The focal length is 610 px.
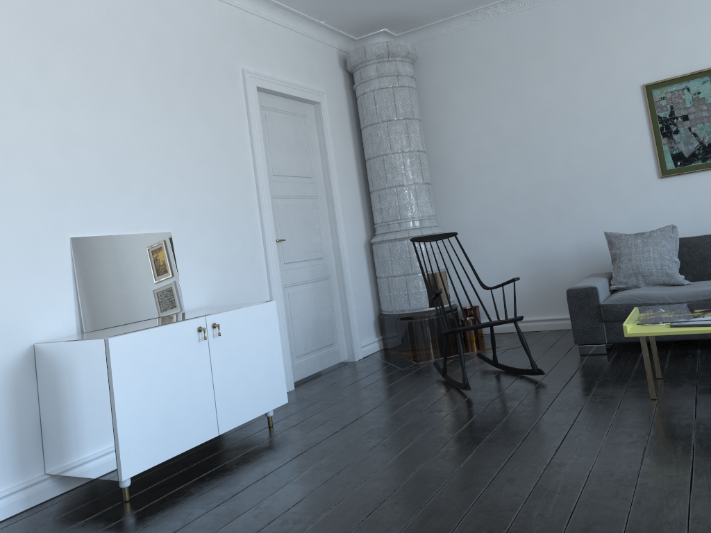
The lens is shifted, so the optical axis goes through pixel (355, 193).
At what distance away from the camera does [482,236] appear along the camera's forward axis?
594 cm

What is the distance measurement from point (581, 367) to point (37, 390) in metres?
3.22

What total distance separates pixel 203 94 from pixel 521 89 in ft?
9.94

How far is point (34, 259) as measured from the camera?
3.05m

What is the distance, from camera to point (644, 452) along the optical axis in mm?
2472

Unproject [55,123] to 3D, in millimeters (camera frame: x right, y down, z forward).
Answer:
(-1607, -373, 3272)

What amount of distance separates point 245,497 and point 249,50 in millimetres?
3345

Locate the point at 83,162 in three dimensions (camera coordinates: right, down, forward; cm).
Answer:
(-150, -17, 338)

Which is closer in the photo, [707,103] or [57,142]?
[57,142]

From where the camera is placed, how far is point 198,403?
121 inches

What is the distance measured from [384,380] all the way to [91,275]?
7.26ft

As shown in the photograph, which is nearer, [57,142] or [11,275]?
[11,275]

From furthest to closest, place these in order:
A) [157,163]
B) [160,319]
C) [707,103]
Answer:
[160,319] > [707,103] > [157,163]

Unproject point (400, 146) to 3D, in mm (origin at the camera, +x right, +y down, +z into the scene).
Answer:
(429, -449, 5764)

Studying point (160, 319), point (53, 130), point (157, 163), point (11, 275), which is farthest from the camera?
point (160, 319)

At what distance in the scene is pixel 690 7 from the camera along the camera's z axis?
507cm

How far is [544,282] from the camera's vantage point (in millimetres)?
5643

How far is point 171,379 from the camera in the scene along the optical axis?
2955 mm

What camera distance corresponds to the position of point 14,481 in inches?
110

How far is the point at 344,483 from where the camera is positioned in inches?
102

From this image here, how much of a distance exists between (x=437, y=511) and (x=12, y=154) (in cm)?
255

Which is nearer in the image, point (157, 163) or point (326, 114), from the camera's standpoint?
point (157, 163)

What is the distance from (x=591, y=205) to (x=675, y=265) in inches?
40.9
